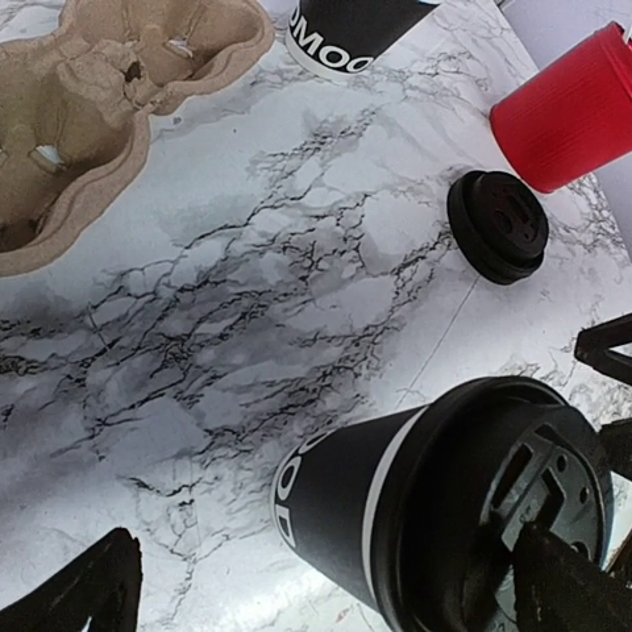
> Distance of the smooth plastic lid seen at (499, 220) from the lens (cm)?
28.9
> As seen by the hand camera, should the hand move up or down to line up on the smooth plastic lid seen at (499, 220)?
up
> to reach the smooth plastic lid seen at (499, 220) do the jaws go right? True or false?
True.
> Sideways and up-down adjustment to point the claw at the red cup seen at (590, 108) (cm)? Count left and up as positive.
(-21.7, 12.7)
